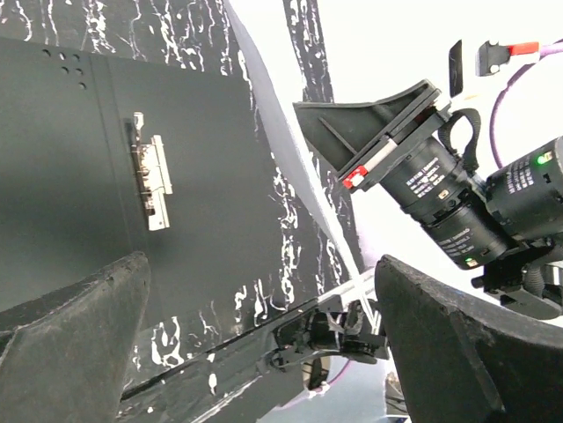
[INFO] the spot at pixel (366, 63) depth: 84.7 cm
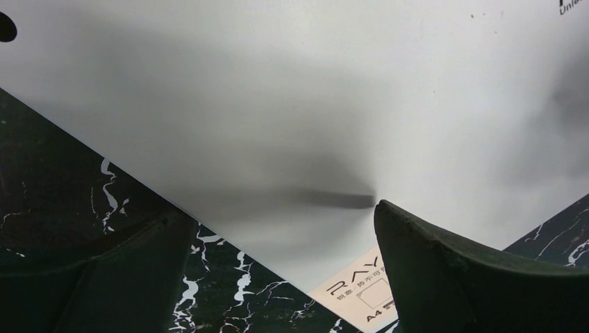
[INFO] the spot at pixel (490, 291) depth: 6.4 cm
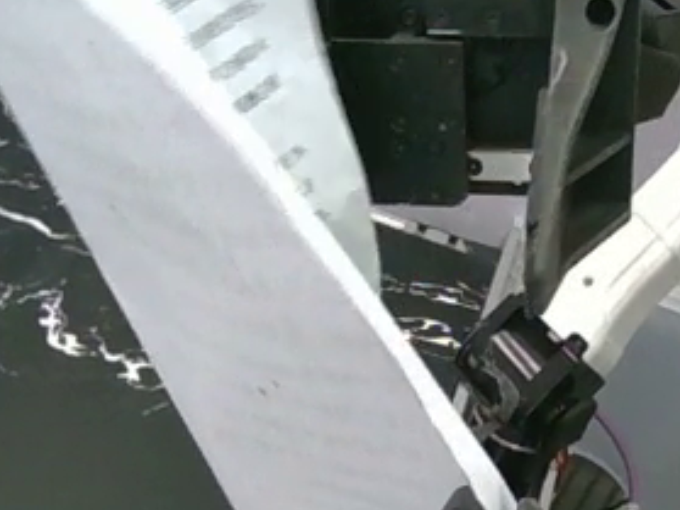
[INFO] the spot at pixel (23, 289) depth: 79.6 cm
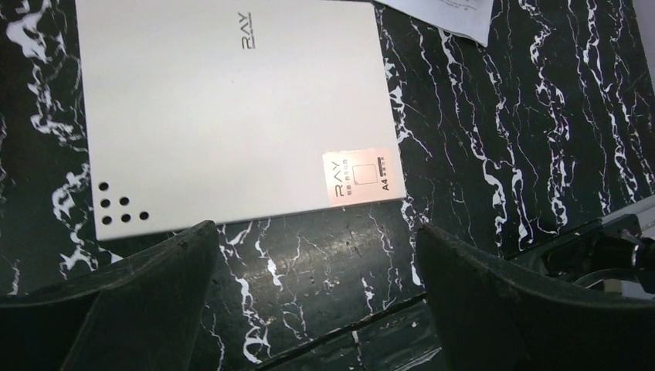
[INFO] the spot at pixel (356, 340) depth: 37.5 cm
